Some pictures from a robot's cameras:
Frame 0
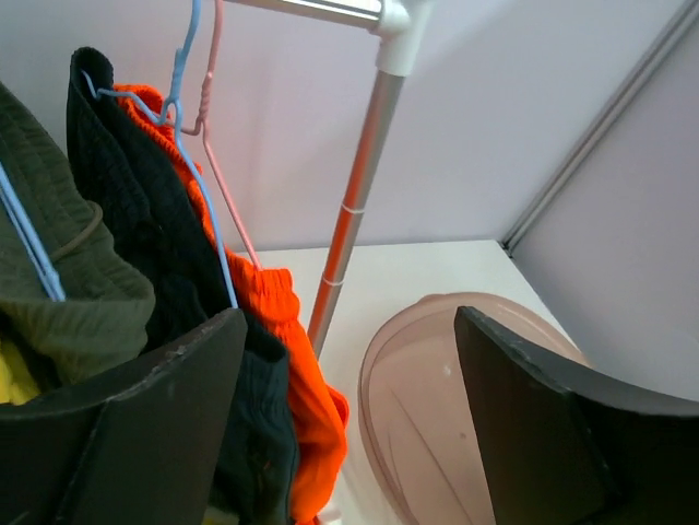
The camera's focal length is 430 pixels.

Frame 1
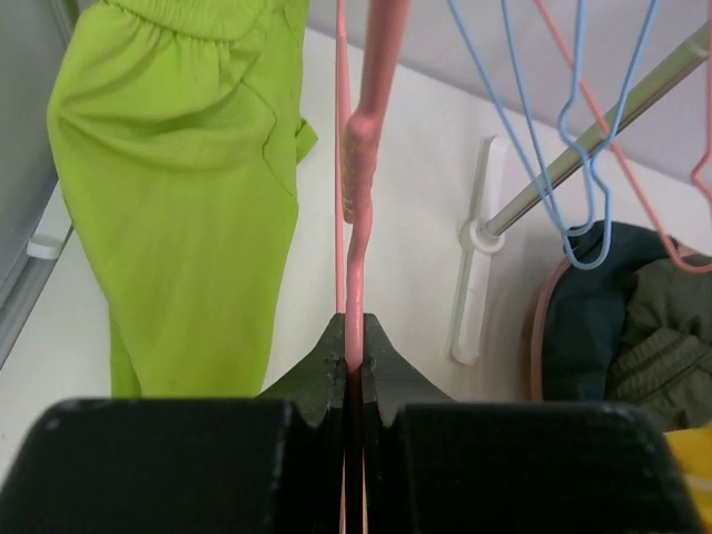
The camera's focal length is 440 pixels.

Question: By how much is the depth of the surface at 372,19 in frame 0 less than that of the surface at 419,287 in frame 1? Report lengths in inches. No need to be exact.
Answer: 13

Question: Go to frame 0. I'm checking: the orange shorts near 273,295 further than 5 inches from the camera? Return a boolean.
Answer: true

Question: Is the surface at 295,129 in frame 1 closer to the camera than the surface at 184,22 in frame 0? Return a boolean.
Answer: false

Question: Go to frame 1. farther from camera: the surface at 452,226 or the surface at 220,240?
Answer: surface at 452,226

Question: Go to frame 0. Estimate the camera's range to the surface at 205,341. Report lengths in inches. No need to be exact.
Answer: 4

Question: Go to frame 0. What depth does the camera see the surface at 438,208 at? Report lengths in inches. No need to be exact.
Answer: 36

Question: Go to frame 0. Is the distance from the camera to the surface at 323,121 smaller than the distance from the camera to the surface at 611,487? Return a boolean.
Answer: false

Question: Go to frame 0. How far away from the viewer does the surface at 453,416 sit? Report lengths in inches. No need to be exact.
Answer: 27

